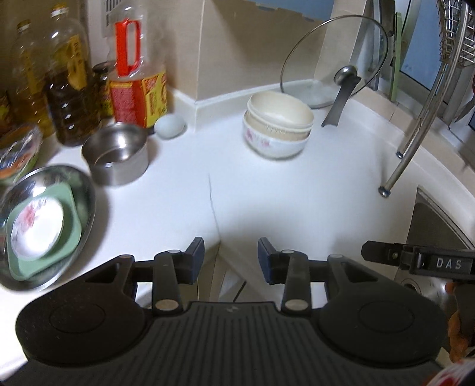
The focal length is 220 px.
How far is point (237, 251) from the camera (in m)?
0.266
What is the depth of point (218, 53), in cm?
35.6
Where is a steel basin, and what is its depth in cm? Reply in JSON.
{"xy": [86, 190], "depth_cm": 25.6}
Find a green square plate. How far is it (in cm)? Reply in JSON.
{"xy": [69, 237], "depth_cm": 22.9}
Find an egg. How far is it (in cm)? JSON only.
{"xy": [171, 126], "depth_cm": 38.6}
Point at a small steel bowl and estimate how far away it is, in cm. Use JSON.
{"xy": [117, 154], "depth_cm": 35.8}
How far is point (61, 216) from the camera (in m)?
0.228
